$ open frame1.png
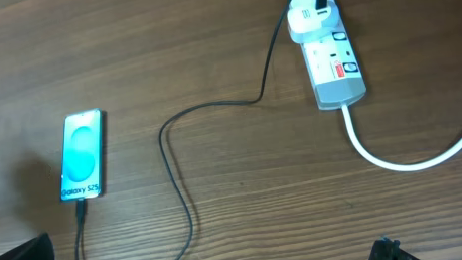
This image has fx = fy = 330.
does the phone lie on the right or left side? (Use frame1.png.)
Left

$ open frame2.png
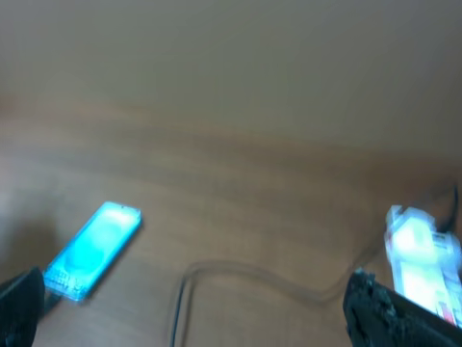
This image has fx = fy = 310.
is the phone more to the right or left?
Left

